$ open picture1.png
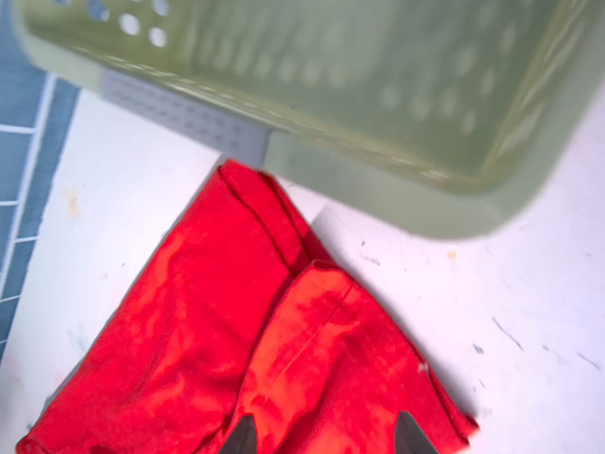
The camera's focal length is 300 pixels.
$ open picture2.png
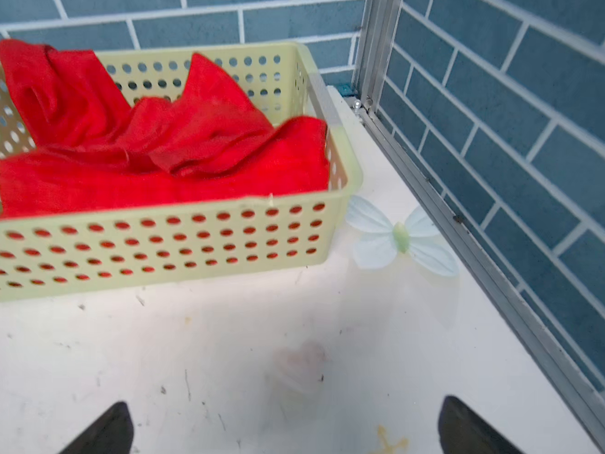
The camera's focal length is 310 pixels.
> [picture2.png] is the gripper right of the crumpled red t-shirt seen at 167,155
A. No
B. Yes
B
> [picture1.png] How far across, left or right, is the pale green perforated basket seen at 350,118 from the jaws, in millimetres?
right by 15 millimetres
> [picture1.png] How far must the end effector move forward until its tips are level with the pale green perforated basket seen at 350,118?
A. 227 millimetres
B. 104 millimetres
B
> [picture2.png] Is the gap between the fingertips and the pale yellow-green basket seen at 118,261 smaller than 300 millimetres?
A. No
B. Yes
B
